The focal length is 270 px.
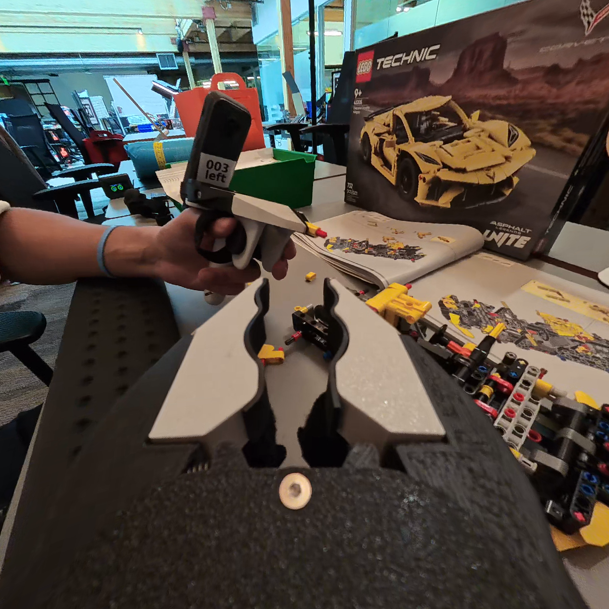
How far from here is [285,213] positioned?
0.195m

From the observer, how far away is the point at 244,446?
184mm

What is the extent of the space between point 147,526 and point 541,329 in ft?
1.097

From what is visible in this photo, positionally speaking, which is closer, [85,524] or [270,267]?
[85,524]

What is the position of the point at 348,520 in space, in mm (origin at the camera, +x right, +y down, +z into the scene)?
(8, 37, 45)

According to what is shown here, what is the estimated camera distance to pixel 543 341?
0.809 ft

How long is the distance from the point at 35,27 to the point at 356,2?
522.1 centimetres

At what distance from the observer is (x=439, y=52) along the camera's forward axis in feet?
1.218

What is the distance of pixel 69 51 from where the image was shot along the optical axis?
457.7 centimetres

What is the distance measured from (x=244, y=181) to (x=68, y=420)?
1.518ft

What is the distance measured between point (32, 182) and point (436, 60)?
1.564 meters

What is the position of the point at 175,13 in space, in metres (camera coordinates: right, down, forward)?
(-2.338, -5.250, 4.835)

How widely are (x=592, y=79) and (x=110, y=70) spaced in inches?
288.06

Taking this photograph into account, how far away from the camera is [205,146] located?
26.1cm

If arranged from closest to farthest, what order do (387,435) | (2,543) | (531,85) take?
1. (387,435)
2. (2,543)
3. (531,85)

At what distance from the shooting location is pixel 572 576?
0.419 feet

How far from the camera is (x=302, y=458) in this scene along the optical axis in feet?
0.582

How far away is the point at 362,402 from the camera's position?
0.070m

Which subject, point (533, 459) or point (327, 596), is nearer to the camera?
point (327, 596)

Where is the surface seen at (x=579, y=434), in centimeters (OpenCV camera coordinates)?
(15.7, 7.5, 15.3)

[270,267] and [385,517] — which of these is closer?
[385,517]

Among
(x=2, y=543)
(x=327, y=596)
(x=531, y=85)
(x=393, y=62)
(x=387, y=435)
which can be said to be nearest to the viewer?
(x=327, y=596)
